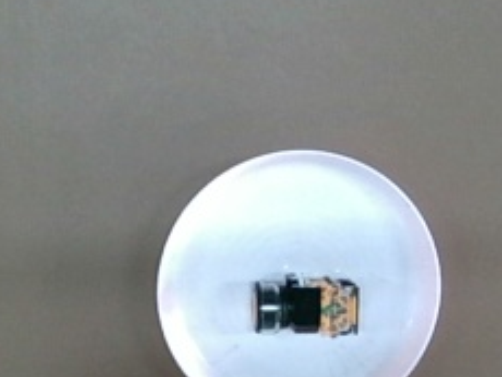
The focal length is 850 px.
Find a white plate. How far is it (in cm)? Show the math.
Location: (304, 214)
Opposite edges: (158, 288), (439, 288)
Span in pixels = 439 − 158 = 281 px
Real span ≈ 18.4 cm
Depth = focal length × real span ÷ span in pixels = 850 × 18.4 ÷ 281 = 55.7 cm
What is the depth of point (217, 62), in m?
0.543
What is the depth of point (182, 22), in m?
0.539
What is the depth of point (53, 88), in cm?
54.2
